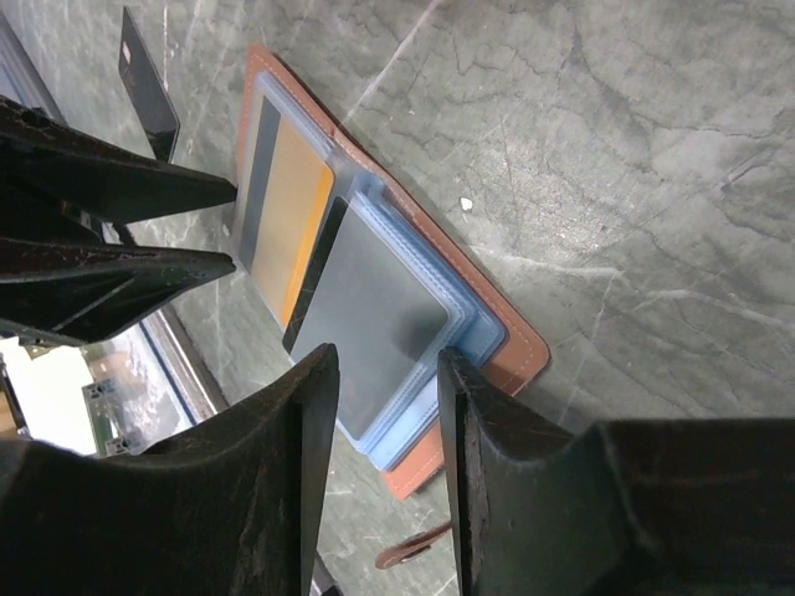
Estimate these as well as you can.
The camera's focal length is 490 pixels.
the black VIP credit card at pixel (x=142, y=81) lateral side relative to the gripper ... left
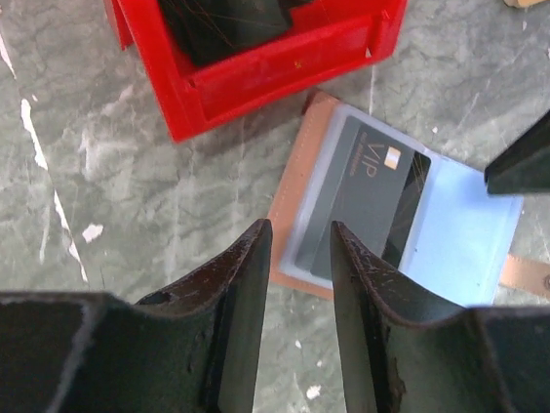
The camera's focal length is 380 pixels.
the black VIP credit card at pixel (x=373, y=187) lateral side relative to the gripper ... right
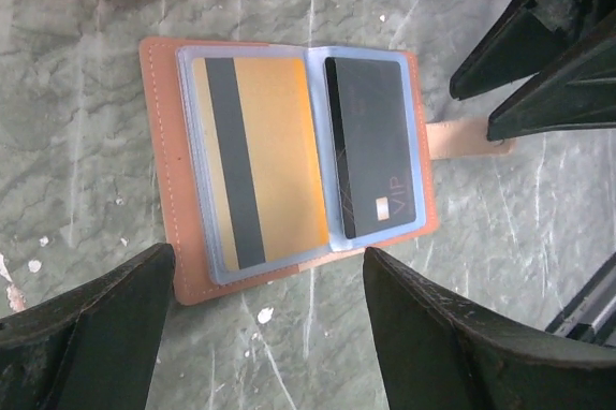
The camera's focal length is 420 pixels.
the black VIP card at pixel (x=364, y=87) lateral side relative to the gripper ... right
